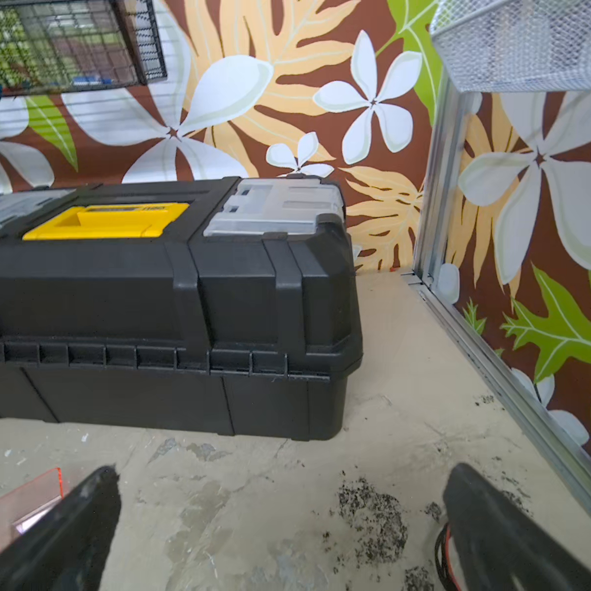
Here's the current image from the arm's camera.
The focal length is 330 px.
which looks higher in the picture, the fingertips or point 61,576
The fingertips.
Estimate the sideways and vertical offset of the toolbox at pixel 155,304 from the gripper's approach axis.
9.1 centimeters left / 2.5 centimeters down.
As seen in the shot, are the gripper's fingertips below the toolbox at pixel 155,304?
Yes.
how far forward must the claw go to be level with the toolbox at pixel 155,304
About 14.7 centimeters.
